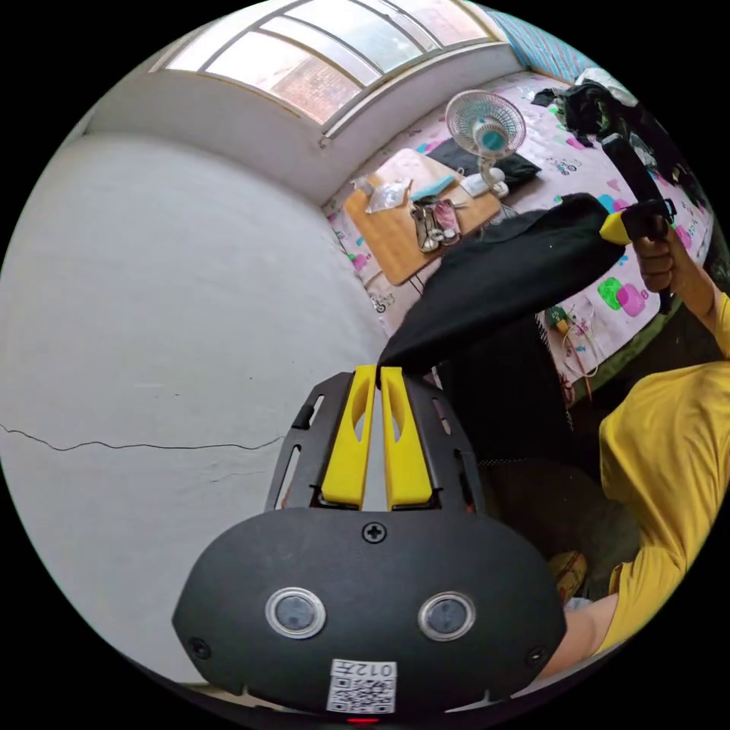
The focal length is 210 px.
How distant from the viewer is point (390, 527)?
48 mm

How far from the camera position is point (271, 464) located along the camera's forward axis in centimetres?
42.8

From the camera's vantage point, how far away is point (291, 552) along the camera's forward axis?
42mm

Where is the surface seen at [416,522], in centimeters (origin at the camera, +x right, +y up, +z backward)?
(1.3, -4.1, -4.9)

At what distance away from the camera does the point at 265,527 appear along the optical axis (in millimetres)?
46

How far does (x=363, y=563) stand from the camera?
1.59 inches

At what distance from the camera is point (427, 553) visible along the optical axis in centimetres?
4.2

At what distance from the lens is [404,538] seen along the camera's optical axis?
46 millimetres

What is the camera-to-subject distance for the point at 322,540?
45 mm

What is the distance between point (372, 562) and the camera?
0.134 ft
